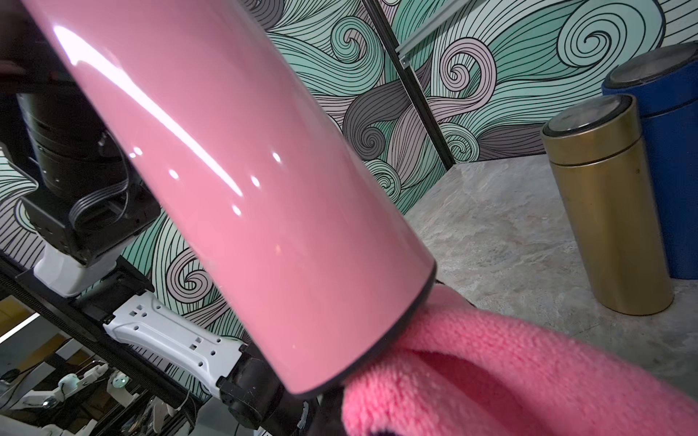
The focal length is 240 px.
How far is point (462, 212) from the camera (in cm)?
62.2
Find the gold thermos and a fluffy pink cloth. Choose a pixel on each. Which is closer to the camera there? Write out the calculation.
Gold thermos: pixel (604, 211), depth ≈ 22.9 cm
Fluffy pink cloth: pixel (510, 377), depth ≈ 6.1 cm
Depths: 6.1 < 22.9
Closer to the camera: fluffy pink cloth
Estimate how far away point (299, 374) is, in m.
0.063
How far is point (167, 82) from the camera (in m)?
0.058
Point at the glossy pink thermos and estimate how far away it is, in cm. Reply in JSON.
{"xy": [245, 170], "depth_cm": 5.9}
